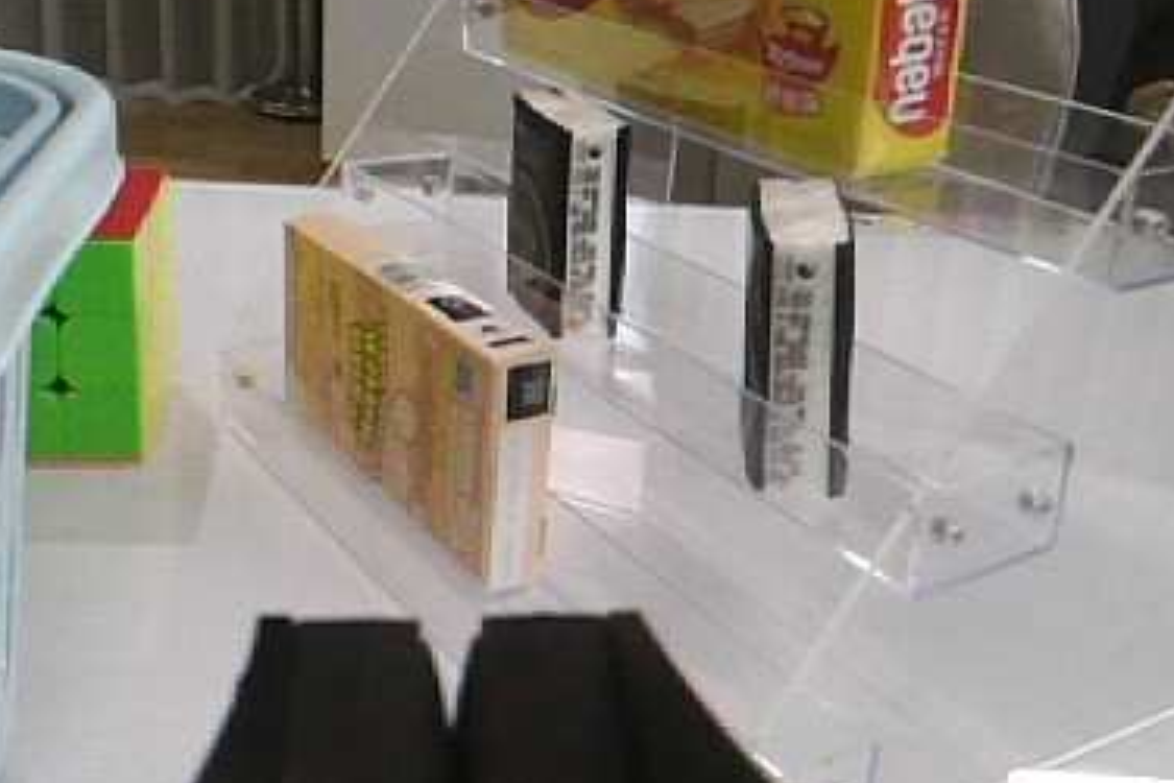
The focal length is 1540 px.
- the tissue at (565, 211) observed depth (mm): 498
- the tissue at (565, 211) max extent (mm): 79
